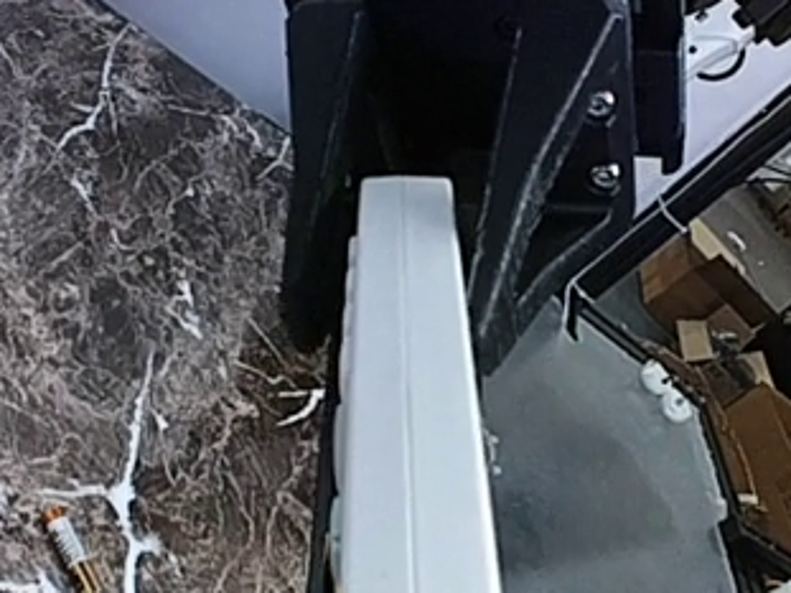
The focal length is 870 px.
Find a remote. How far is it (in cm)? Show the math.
Pixel: (418, 507)
Edge pixels: (331, 522), (491, 518)
Span in pixels = sqrt((491 - 331)^2 + (522 - 518)^2) = 160 px
Physical span: about 2.0 cm
Depth = focal length * physical span / span in pixels = 870 * 2.0 / 160 = 10.9 cm
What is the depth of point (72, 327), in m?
0.44
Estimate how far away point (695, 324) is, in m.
3.67
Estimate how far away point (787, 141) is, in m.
0.81
